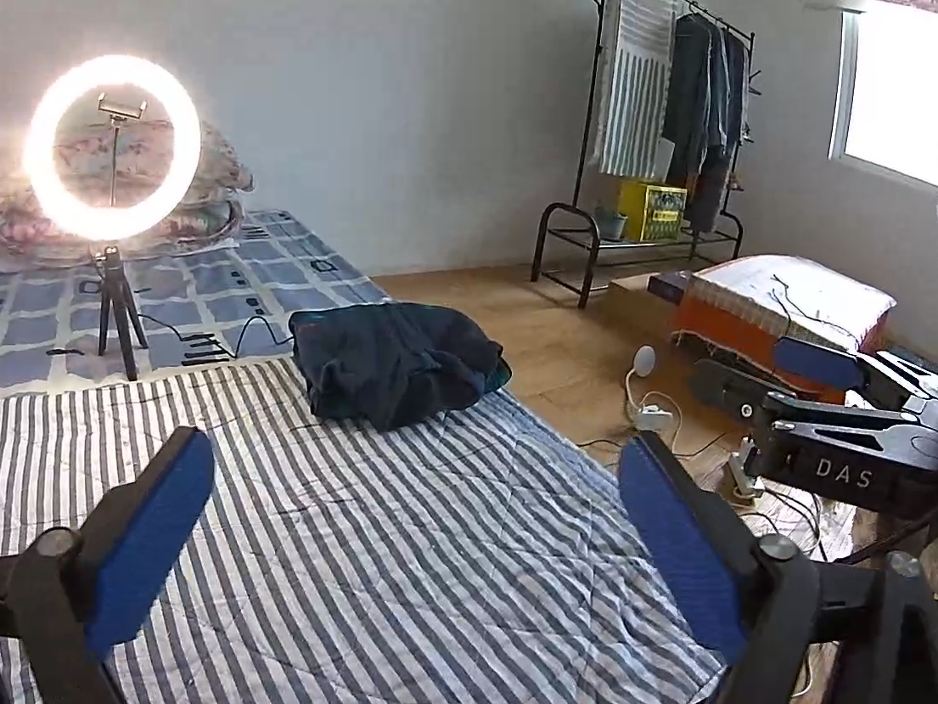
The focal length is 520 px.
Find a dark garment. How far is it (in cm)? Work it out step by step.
Position in the image: (396, 364)
Edges: (301, 376), (502, 352)
Apparent span = √((502 − 301)² + (376 − 352)²) = 202 px
Physical span ≈ 31.6 cm
Depth = focal length × physical span ÷ apparent span = 520 × 31.6 ÷ 202 = 81.3 cm
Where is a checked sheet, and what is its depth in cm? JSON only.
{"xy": [205, 296], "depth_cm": 106.7}
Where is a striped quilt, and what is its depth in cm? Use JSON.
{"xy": [273, 568], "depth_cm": 45.7}
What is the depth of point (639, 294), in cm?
202.5
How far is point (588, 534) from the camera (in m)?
0.54
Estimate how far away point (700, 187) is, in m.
2.40
